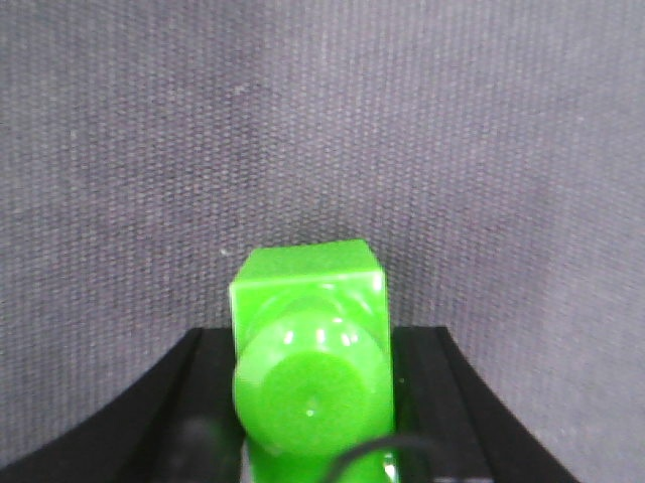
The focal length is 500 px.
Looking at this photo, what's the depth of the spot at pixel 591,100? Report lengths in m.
0.130 m
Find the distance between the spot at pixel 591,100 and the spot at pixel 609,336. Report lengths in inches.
2.5 in
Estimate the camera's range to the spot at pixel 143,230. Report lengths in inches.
5.3 in
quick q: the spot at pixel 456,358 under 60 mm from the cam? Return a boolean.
false
